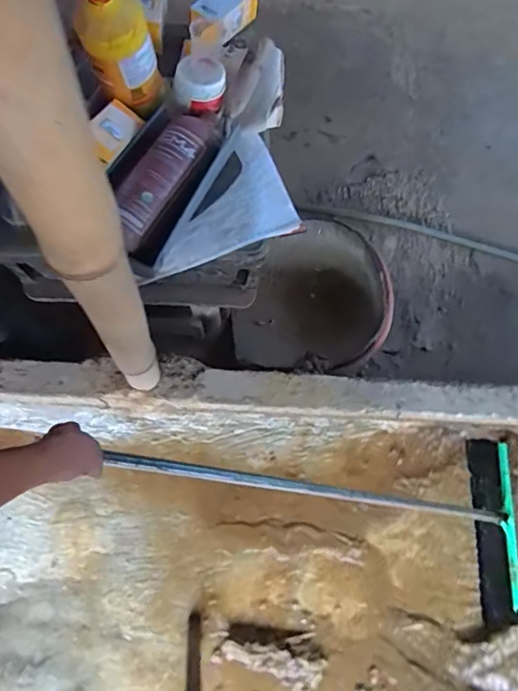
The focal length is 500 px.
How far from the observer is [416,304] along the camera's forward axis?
4.688ft

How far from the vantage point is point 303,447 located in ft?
4.346

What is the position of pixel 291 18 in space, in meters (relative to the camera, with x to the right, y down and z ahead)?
(0.113, -1.120, 1.565)

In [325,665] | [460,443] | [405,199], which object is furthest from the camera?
[405,199]

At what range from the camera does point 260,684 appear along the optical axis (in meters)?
1.199

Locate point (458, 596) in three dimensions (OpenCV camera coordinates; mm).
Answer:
(458, 571, 1285)

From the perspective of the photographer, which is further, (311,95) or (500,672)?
(311,95)

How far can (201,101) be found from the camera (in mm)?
664

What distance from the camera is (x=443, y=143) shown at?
61.32 inches

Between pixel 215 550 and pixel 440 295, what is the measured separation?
0.905 m

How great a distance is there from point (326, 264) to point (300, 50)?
0.772 metres

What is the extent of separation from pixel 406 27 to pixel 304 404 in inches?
53.32

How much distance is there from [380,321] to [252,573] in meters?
0.656

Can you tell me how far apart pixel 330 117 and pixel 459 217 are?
1.684 feet

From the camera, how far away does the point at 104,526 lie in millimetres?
1224

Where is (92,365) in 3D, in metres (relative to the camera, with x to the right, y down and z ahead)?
(-0.363, 0.040, 1.075)

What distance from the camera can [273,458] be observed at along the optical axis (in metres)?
1.312

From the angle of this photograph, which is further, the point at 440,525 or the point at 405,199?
the point at 405,199

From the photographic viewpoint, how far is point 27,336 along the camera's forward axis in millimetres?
1187

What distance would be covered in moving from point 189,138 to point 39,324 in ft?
2.500

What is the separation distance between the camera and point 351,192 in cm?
149.2

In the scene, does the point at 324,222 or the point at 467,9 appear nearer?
the point at 324,222

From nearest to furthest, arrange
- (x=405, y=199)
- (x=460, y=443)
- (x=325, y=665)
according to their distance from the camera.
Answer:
(x=325, y=665) < (x=460, y=443) < (x=405, y=199)
